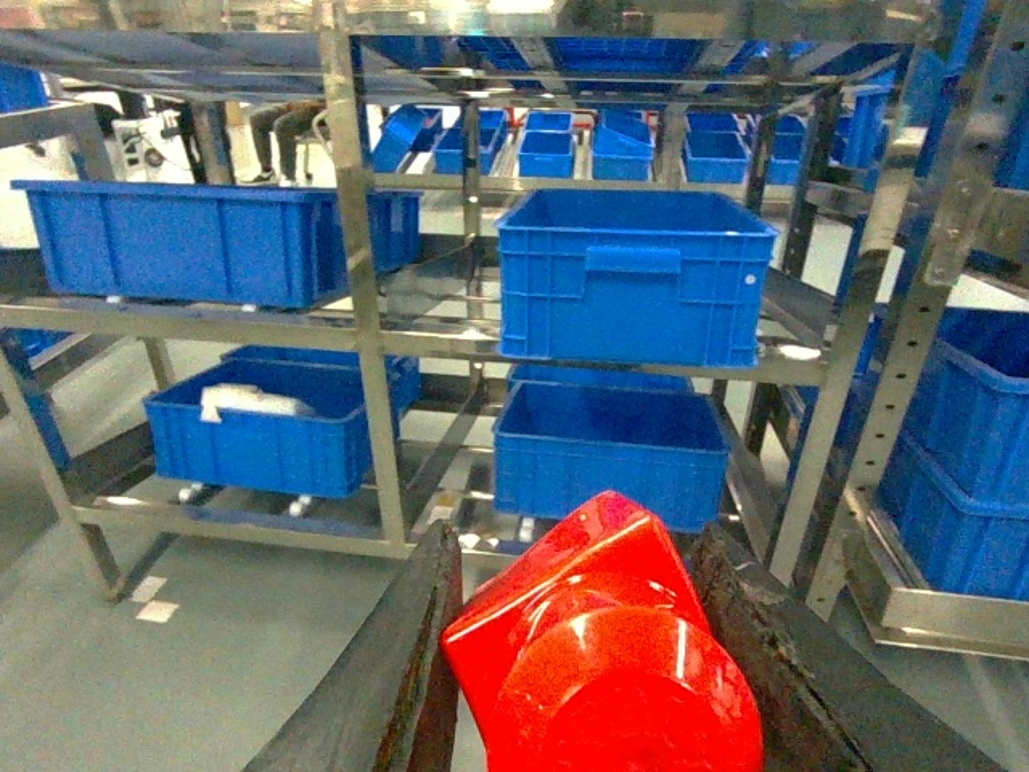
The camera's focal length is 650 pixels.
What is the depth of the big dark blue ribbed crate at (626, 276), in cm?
75.0
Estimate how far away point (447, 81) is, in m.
1.106
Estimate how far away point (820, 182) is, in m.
1.330
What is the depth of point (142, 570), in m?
1.438
